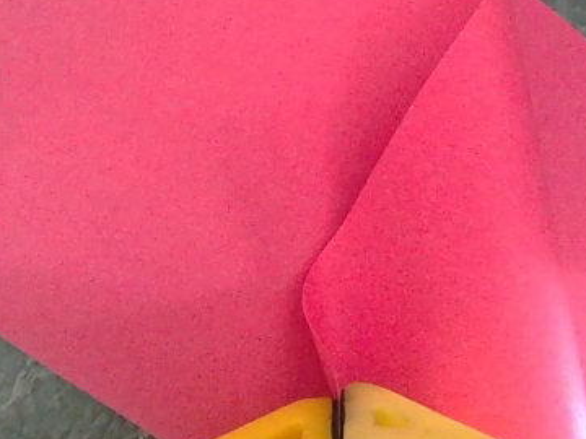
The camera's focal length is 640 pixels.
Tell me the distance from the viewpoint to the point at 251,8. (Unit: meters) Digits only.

0.101

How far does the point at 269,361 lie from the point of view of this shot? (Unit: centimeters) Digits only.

9.8

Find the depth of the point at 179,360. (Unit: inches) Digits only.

3.8

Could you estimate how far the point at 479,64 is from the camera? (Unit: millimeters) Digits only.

105

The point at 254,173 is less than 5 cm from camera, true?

No

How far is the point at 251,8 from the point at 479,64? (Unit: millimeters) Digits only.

39

